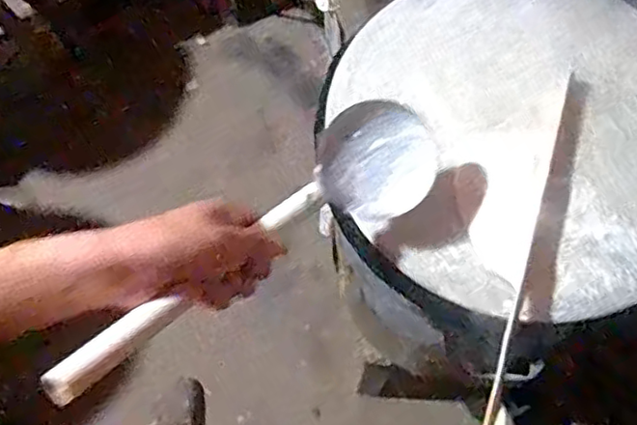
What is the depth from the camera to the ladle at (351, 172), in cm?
43.4
